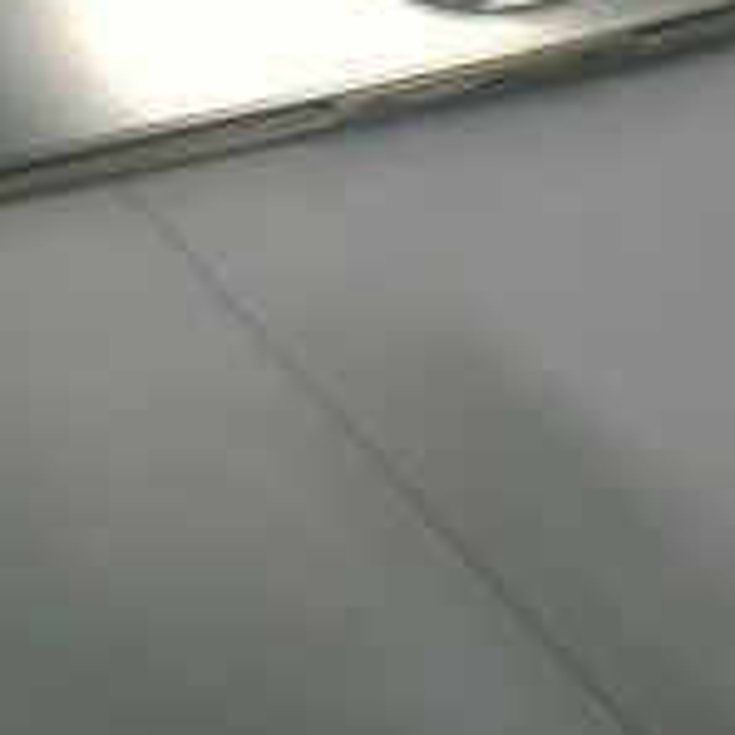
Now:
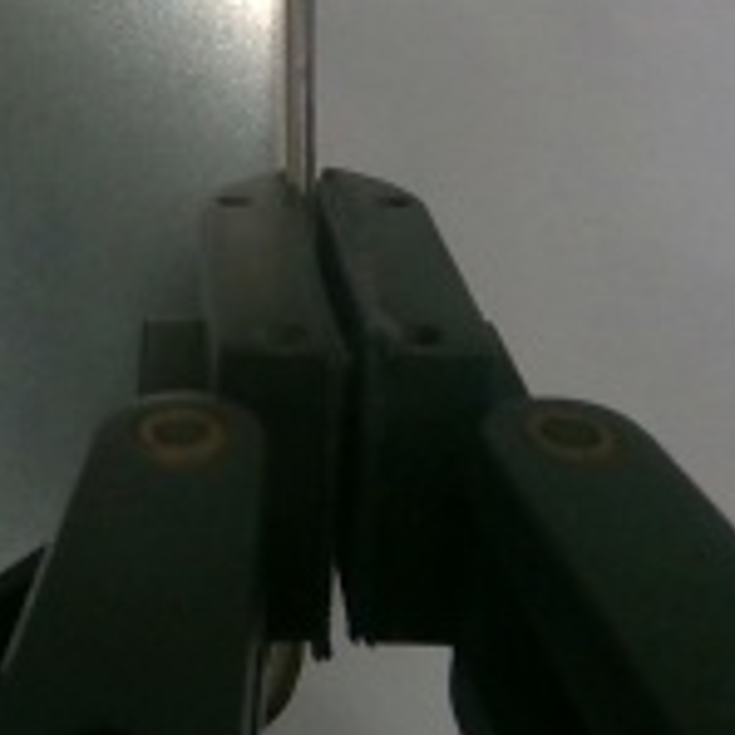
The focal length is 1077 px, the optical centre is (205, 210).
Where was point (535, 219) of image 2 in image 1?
out of view
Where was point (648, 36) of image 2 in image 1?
out of view
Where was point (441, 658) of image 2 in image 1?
out of view
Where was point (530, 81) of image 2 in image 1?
out of view
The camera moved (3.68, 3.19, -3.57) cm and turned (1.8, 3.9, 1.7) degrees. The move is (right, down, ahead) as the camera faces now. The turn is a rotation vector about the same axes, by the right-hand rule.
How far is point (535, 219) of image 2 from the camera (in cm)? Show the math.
In image 1: out of view, so can't triangulate
Depth by eye ~ 17.5 cm
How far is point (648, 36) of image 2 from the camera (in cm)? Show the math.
In image 1: out of view, so can't triangulate
Depth by eye ~ 18.4 cm
